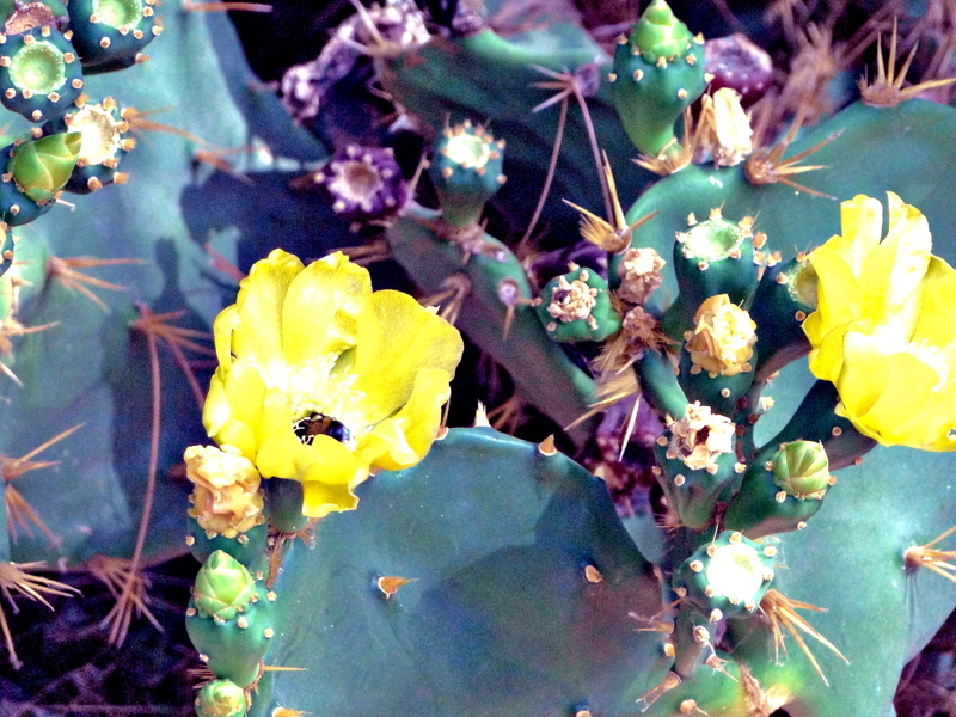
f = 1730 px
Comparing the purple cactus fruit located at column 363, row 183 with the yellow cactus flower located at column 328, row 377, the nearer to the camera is the yellow cactus flower.
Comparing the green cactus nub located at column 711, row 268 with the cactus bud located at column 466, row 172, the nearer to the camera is the green cactus nub.
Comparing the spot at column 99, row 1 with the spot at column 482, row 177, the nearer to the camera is the spot at column 99, row 1.
